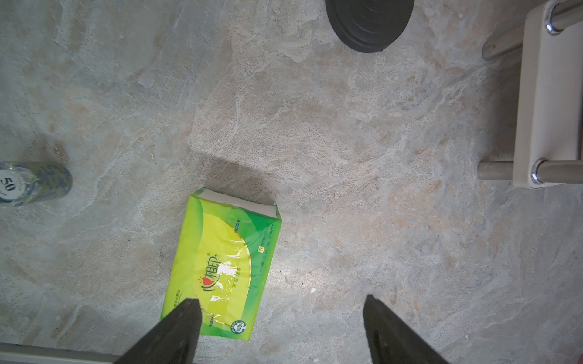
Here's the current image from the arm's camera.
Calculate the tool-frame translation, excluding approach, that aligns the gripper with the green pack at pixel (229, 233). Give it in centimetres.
Left 5.2 cm and down 3.4 cm
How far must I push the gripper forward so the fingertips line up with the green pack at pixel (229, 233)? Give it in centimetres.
9.6 cm
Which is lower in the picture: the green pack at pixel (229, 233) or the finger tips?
The finger tips
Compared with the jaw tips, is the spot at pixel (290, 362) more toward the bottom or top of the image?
Bottom
